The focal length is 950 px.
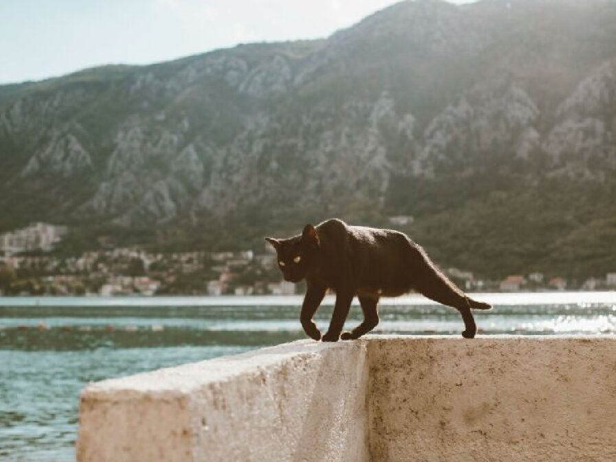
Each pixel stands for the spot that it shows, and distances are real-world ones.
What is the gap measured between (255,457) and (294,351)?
2.58 feet

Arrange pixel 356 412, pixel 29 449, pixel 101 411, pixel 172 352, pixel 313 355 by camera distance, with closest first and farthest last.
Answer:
1. pixel 101 411
2. pixel 313 355
3. pixel 356 412
4. pixel 29 449
5. pixel 172 352

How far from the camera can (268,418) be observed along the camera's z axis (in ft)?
9.94

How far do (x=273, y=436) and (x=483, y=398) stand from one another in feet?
5.47

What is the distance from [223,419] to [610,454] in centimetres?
239

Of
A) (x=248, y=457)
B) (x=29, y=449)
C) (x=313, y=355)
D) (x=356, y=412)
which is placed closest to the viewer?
(x=248, y=457)

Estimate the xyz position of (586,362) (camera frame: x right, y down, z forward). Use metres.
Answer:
(1.26, 0.59, 4.31)

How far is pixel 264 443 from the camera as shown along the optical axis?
2.96m

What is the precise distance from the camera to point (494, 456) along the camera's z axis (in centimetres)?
441

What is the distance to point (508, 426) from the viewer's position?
4.41 m

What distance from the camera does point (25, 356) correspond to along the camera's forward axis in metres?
60.1

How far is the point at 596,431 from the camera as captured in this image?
14.1ft

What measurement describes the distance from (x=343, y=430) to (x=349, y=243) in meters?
0.81

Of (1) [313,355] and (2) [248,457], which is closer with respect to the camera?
(2) [248,457]

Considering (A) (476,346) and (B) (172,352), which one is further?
(B) (172,352)

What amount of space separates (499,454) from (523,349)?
0.50 metres

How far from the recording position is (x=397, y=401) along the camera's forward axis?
4.56 meters

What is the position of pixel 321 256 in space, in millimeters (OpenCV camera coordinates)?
(59, 109, 4093)

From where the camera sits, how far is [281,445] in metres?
3.16

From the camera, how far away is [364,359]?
14.9 ft

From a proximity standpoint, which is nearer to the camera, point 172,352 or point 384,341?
point 384,341

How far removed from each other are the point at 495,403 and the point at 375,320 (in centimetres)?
71

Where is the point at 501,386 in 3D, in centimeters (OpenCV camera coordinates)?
(90, 72, 443)
